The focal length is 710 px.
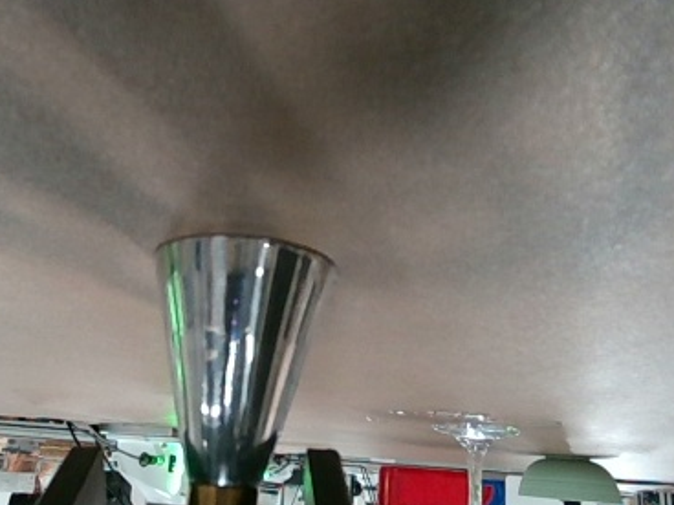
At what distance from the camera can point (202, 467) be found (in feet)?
0.48

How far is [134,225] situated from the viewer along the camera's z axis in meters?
0.14

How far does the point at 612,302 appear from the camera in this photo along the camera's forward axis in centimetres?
17.7

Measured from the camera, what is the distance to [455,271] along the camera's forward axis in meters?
0.16

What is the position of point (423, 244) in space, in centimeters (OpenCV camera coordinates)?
(1.6, -0.2, 13.9)

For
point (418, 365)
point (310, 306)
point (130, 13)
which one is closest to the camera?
point (130, 13)

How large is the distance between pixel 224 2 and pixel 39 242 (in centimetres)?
9.8

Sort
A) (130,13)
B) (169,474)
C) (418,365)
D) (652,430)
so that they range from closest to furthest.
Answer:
(130,13), (418,365), (652,430), (169,474)

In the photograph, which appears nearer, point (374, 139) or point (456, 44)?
point (456, 44)

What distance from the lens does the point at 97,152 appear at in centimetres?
10.2

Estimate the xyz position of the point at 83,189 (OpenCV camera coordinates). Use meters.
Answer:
(-0.043, -0.011, 0.117)

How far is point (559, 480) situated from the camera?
3.246 ft

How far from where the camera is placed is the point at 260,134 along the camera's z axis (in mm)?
97

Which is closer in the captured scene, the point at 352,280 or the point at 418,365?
the point at 352,280

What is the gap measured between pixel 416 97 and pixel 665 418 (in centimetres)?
40.1

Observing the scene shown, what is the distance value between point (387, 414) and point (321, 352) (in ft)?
0.98

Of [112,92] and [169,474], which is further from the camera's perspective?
[169,474]

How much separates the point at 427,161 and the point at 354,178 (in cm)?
1.2

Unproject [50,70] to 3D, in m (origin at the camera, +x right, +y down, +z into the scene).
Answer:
(-0.034, -0.022, 0.080)

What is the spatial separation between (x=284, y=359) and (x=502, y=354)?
4.88 inches

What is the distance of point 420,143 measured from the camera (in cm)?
9.8

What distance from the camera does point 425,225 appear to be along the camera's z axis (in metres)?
0.13

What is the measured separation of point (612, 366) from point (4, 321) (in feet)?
0.72
